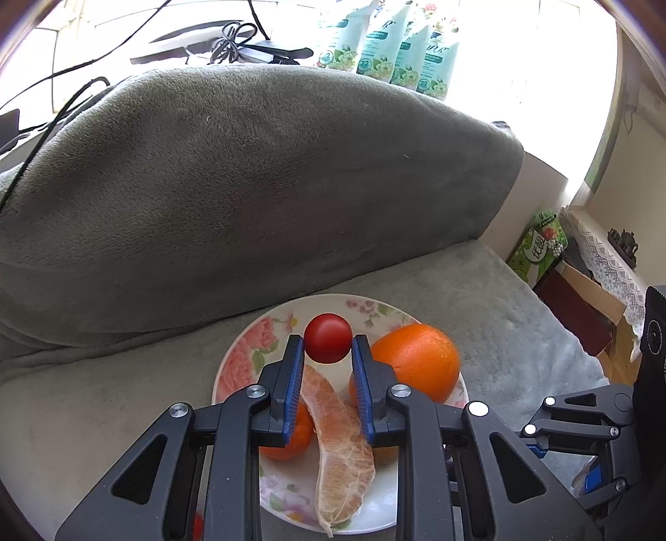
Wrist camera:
Which half of the photo should I crop off to remove the part of the plate at (x=233, y=354), right or left?
Left
For the part of the plate at (x=233, y=354) to be kept by the crop, which half of the frame should be trimmed off, left or right?
Right
Cropping away the upper part of the picture bit by bit, which of the peeled citrus segment or the small red tomato at (x=329, y=338) is the last to remain?
The peeled citrus segment
